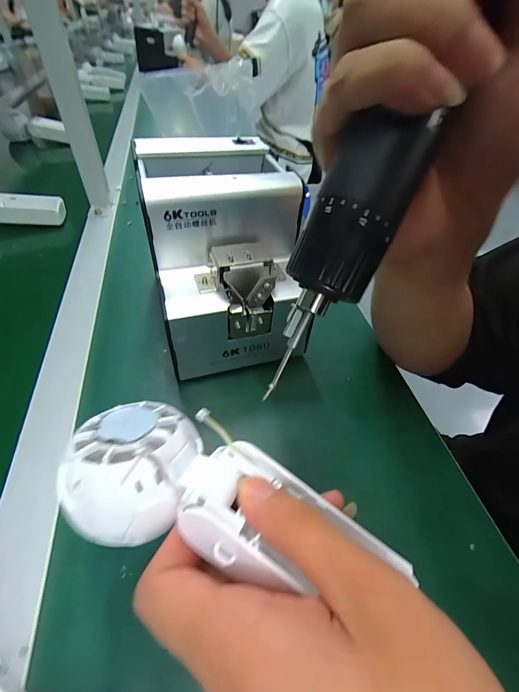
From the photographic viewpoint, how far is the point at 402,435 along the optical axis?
28.8 centimetres

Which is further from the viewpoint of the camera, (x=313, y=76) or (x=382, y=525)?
(x=313, y=76)

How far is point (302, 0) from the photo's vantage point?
0.806m

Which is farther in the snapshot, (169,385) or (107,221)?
(107,221)

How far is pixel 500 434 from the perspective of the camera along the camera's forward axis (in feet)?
0.991

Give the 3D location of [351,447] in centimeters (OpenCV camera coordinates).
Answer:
(8.4, 9.3, 29.4)

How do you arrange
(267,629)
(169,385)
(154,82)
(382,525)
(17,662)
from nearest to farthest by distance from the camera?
(267,629) → (17,662) → (382,525) → (169,385) → (154,82)

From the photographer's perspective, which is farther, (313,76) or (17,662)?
(313,76)

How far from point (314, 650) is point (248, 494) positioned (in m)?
0.056

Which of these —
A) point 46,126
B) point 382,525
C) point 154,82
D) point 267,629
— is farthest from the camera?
point 46,126

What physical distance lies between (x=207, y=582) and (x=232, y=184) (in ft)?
0.796

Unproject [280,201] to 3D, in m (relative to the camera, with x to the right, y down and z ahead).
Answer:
(0.016, -0.114, 0.252)

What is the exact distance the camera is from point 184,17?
0.992m

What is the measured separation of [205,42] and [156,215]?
1.316 meters

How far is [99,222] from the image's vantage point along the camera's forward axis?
470mm

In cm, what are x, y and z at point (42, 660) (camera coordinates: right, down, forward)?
(-11.7, 17.0, 17.3)

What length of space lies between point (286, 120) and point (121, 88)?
1.888 ft

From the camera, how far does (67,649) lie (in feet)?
0.593

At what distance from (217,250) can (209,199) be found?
0.125 feet

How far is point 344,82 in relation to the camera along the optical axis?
11.0cm

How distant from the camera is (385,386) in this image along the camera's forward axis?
0.304 m

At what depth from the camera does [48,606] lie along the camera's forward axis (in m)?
0.192

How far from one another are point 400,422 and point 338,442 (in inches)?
2.32
